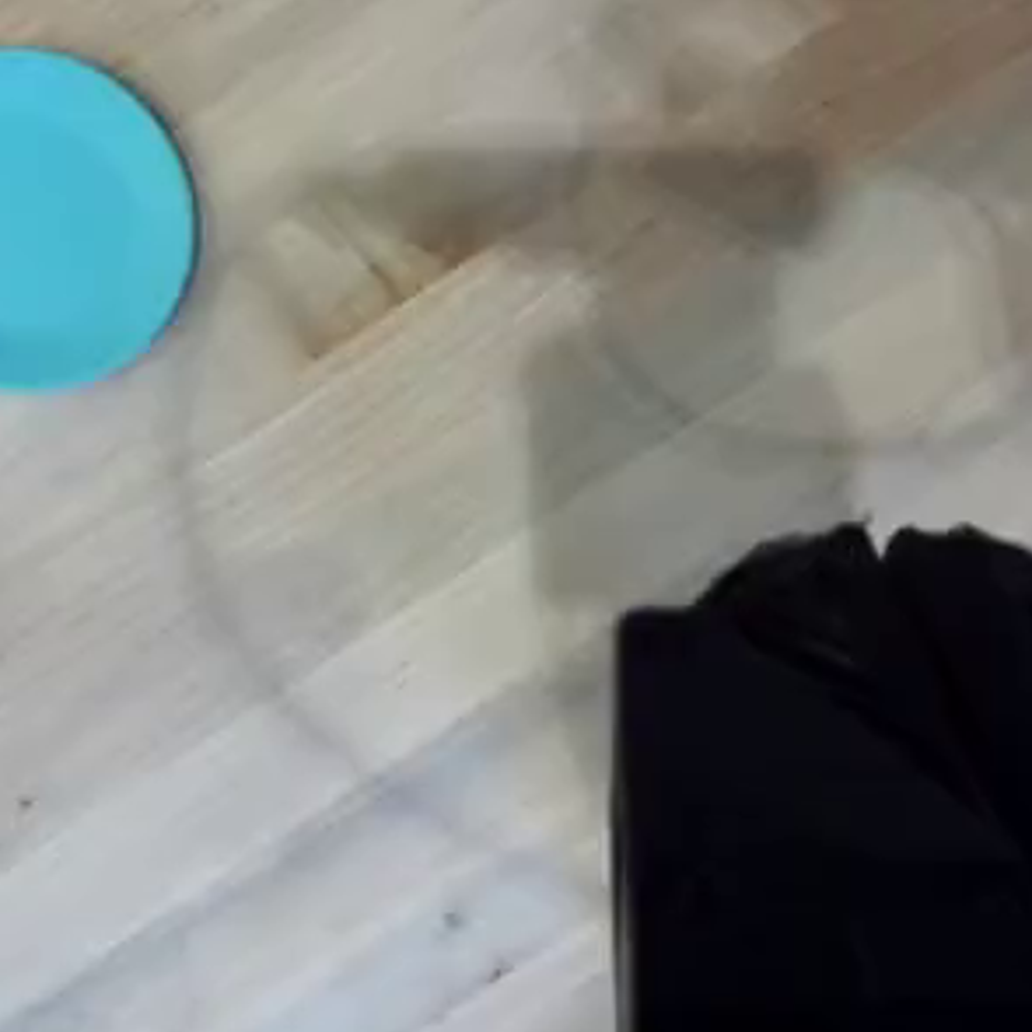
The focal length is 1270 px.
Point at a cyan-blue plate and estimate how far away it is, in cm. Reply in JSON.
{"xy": [19, 190], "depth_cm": 43.3}
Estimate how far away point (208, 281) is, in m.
0.444
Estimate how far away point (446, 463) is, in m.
0.456
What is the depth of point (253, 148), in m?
0.440
